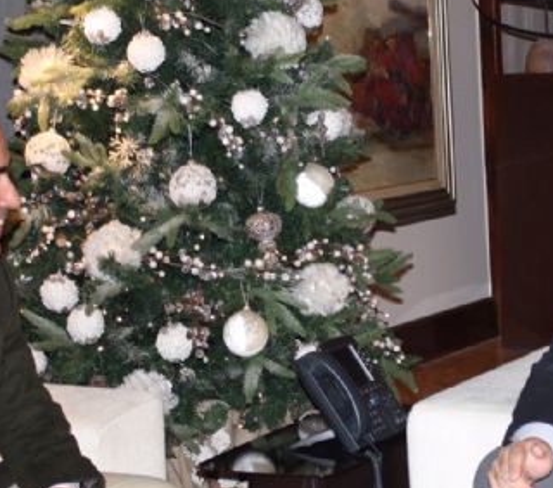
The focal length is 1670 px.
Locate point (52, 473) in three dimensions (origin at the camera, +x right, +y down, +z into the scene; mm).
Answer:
(-393, 402, 2944)

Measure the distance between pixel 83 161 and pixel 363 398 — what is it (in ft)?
4.31

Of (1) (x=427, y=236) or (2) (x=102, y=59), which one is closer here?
(2) (x=102, y=59)

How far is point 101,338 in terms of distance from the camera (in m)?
4.49

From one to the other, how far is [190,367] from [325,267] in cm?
45

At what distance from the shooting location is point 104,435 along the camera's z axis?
10.8ft

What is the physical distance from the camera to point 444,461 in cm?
315

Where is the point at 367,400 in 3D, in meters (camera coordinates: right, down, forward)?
(0.19, 0.32, 3.46)

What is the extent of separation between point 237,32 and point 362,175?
2280 millimetres

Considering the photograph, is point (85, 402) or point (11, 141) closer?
point (85, 402)

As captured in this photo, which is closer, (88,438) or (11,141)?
(88,438)

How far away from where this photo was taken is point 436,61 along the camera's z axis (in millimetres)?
7213

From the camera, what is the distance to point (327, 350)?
3.45 metres

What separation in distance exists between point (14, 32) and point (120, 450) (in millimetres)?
2038

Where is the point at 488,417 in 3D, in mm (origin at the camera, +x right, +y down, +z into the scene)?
(397, 326, 3122)

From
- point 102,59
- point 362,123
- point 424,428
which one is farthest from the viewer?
point 362,123

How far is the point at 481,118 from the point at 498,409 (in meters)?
4.67

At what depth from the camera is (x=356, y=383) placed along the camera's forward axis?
347 cm

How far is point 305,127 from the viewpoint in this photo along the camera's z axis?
455cm

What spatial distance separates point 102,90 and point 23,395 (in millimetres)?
1600

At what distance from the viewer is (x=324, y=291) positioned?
4391 mm

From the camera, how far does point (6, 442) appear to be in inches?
120

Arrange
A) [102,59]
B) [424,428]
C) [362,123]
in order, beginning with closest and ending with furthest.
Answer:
[424,428], [102,59], [362,123]
